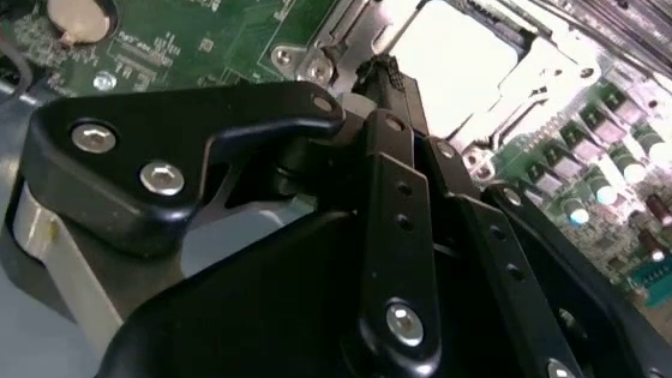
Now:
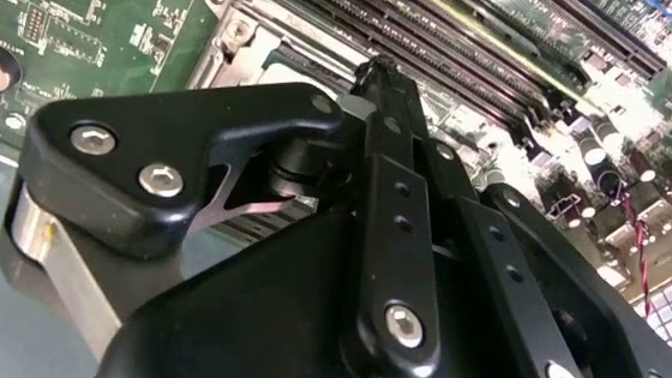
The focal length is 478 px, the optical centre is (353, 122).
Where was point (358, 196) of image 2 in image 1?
on the gripper
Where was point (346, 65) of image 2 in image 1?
[508, 7]
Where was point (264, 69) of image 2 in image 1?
[418, 9]
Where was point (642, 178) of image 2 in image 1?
out of view
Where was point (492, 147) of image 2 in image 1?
[653, 105]
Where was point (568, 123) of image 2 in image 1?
out of view
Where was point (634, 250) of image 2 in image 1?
out of view
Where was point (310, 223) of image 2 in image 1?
on the gripper
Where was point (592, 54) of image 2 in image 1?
out of view
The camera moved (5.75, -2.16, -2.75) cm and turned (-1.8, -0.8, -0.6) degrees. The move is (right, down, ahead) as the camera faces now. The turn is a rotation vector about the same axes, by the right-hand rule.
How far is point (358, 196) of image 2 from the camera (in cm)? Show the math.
In image 1: it moves with the camera, so can't triangulate
Depth ≈ 9.4 cm
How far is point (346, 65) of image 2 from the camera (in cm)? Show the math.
In image 1: (508, 7)
Lens distortion: small
Without the rotation = (508, 7) rotated by (1.8, 0.8, 0.6) degrees = (518, -8)
Parallax in x = 518 - 346 = 172 px
Pixels from centre = 518 - 353 = 165 px
Depth = (focal length × move right - pixels from centre × move ahead) / parallax = (478 × 5.75 - 165 × (-2.75)) / 172 = (2748.5 - (-453.75)) / 172 = 3202.25 / 172 = 18.6 cm
